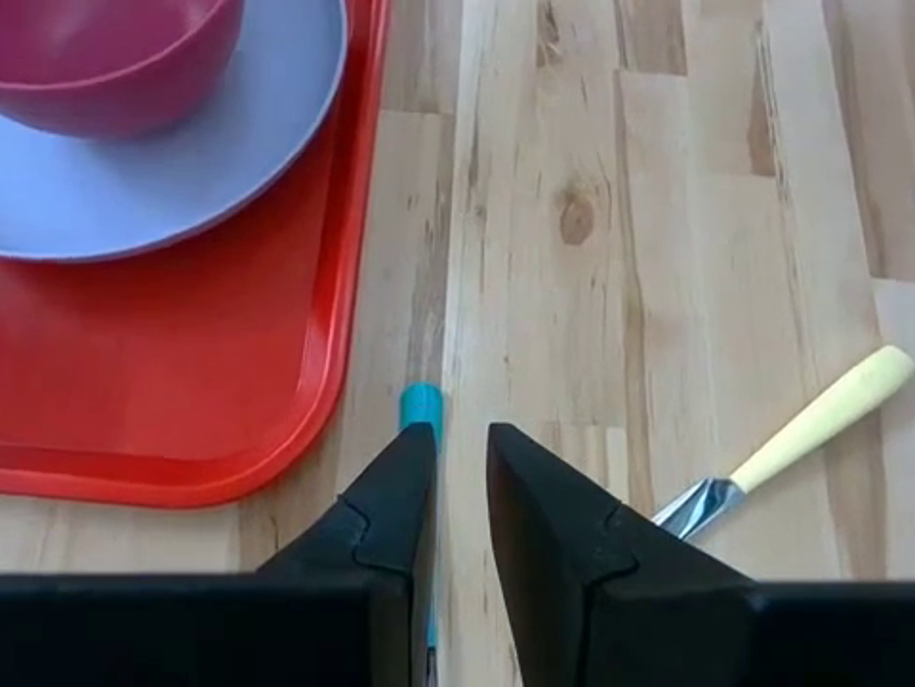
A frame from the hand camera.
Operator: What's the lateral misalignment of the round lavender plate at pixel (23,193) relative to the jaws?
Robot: 20.3 cm left
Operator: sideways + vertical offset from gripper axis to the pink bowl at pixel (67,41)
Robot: 19.2 cm left; 9.8 cm up
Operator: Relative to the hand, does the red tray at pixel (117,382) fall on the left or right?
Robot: Left
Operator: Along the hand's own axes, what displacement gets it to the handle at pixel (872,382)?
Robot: 20.4 cm right; 5.6 cm down; 16.7 cm forward
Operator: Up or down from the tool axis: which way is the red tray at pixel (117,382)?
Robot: Down
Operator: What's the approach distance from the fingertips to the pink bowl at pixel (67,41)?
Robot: Around 26.0 cm
